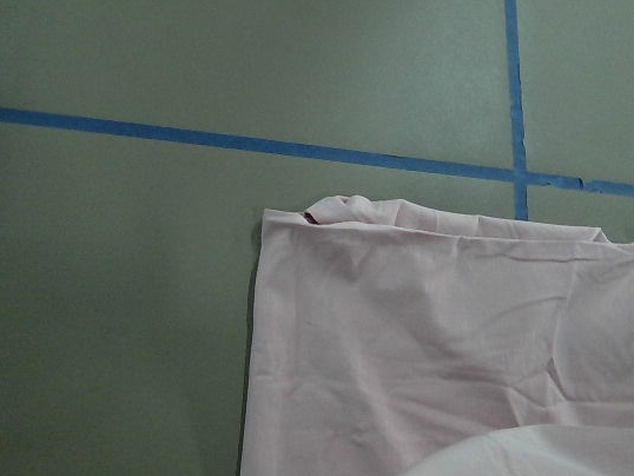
excess range of the spot at <574, 43> relative to the spot at <73, 301>: 99 mm
